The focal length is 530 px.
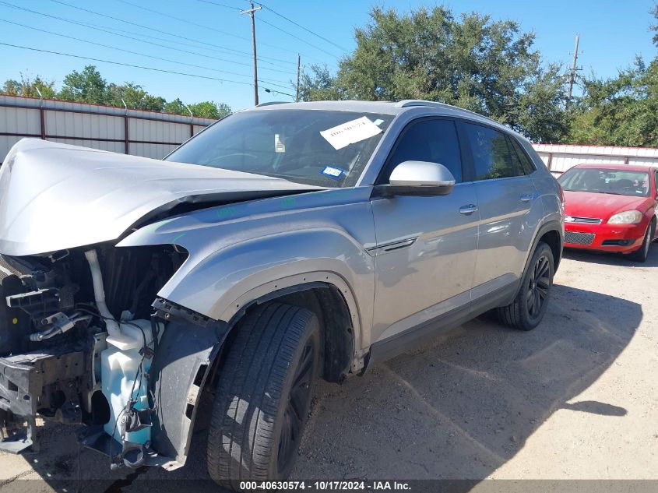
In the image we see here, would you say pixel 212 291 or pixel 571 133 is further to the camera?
pixel 571 133

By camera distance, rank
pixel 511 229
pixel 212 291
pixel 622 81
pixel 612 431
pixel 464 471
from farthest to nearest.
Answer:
pixel 622 81
pixel 511 229
pixel 612 431
pixel 464 471
pixel 212 291

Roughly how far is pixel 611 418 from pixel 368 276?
211cm

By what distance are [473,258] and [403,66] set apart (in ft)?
101

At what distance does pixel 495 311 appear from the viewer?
4.96 m

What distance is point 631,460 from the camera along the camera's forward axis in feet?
9.96

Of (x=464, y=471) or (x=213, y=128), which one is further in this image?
(x=213, y=128)

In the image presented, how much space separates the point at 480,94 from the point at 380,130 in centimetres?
3051

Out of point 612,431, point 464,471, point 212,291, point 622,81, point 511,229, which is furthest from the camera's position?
point 622,81

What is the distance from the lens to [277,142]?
3.29m

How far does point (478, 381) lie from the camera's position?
12.7 ft

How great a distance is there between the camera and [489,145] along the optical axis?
4.22m

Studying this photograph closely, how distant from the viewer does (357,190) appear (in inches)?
108

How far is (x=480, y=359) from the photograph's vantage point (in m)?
4.25

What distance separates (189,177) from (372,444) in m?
1.78

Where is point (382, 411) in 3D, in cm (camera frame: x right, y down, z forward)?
(34, 104, 333)

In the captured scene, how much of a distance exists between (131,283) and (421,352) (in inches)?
107

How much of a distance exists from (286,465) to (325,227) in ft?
3.65

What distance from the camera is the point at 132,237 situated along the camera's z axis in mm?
1877

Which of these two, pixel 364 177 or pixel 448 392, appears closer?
pixel 364 177

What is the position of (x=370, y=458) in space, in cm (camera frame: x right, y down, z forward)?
(22, 114, 285)

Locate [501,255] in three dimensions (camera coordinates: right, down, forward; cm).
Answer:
(133, 7, 407)

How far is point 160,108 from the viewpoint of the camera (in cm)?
5756
